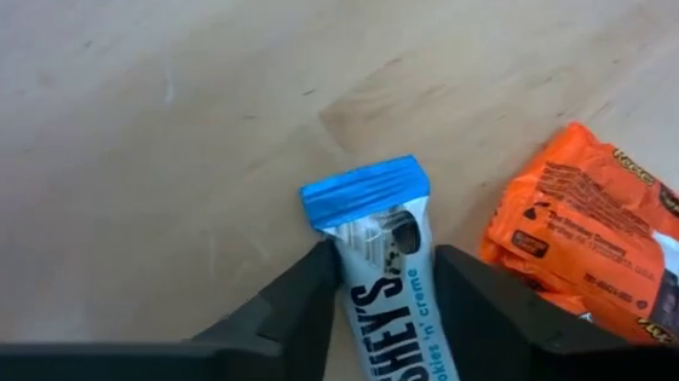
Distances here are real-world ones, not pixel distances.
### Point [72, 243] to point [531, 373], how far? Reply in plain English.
I get 11 centimeters.

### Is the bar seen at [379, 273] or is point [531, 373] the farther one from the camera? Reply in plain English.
The bar seen at [379, 273] is the farther one.

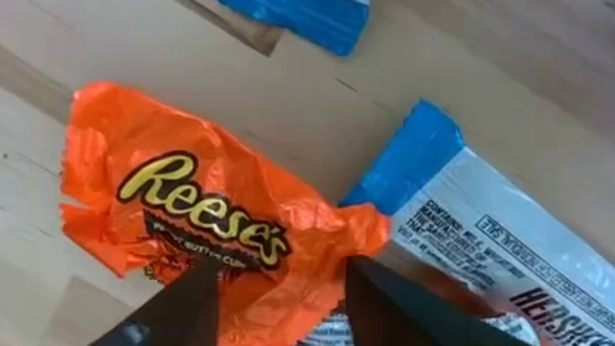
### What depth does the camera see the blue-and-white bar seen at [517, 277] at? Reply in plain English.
About 12 centimeters.

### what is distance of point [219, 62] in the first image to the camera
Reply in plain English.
10 centimeters, roughly.

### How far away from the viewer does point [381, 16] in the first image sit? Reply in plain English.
The camera is 11 centimeters from point [381, 16] in the first image.

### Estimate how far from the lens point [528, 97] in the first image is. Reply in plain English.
Depth: 11 centimeters.

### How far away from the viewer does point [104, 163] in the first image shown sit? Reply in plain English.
Somewhere near 10 centimeters.

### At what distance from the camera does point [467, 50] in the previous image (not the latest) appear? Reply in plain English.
Close to 11 centimeters.

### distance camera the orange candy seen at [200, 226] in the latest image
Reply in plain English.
The depth is 11 centimeters.

